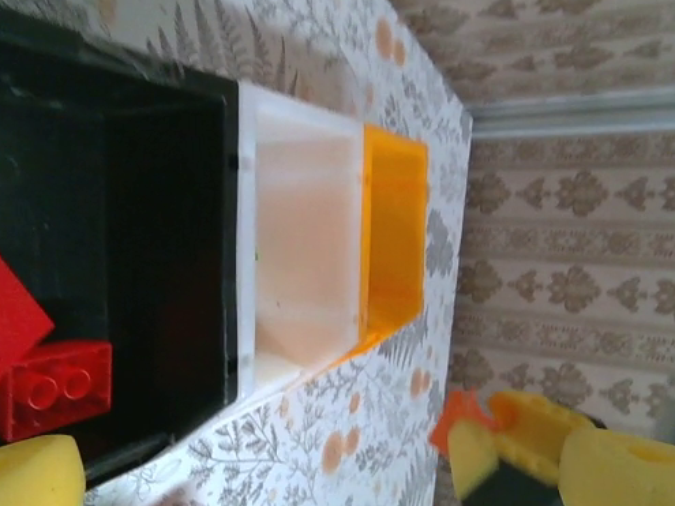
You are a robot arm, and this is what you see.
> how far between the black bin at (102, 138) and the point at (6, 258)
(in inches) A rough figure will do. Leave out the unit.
3
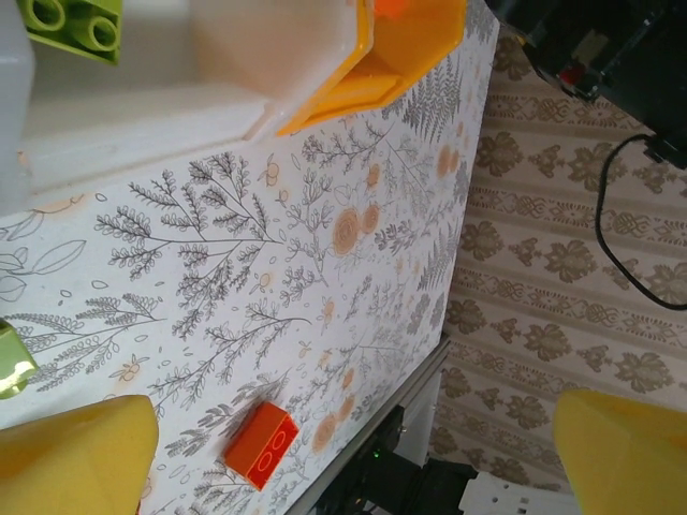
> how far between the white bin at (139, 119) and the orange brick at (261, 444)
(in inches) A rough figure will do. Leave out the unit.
9
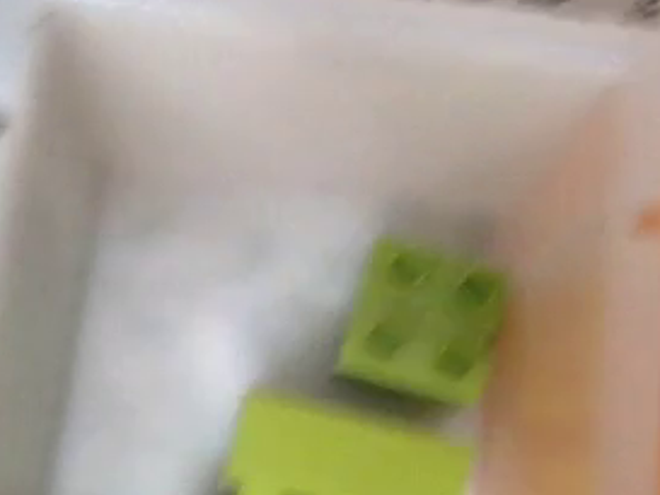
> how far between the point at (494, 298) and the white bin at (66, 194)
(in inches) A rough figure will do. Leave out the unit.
4
